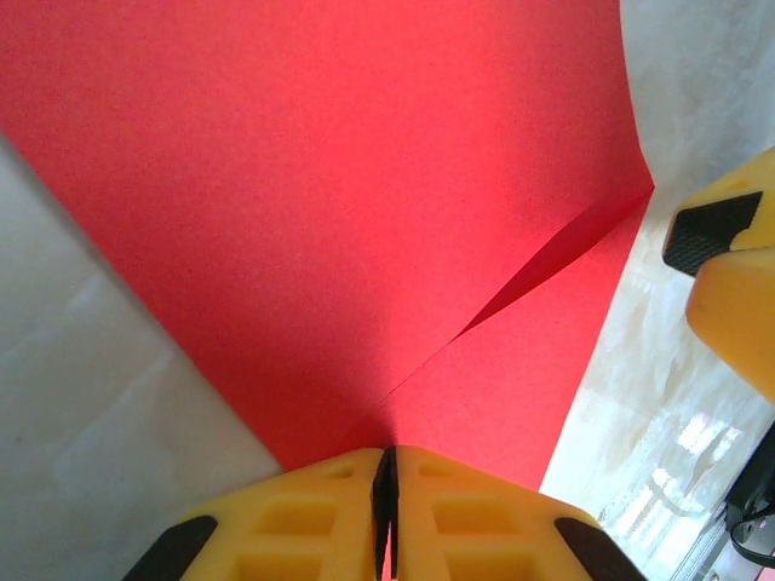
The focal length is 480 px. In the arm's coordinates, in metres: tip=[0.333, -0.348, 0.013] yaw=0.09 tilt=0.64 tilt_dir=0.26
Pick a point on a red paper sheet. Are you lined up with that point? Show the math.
Red paper sheet: at (316, 180)
Spot straight below the gripper: (383, 468)
Gap right in the picture ≈ -0.013 m
Gap up in the picture ≈ 0.056 m
Picture right, in the arm's axes = (cos(yaw), sin(yaw)) = (cos(0.09), sin(0.09)) = (0.996, 0.090)
Picture up, in the arm's axes = (-sin(yaw), cos(yaw)) = (-0.090, 0.996)
Move = gap right · picture right + gap up · picture up = -0.013 · (0.996, 0.090) + 0.056 · (-0.090, 0.996) = (-0.018, 0.055) m
New position = tip + move = (0.333, -0.348) + (-0.018, 0.055) = (0.315, -0.293) m
Length of the move = √((-0.018)² + 0.055²) = 0.058 m
Lined up (within 0.02 m)? 0.058 ≥ 0.02, so no
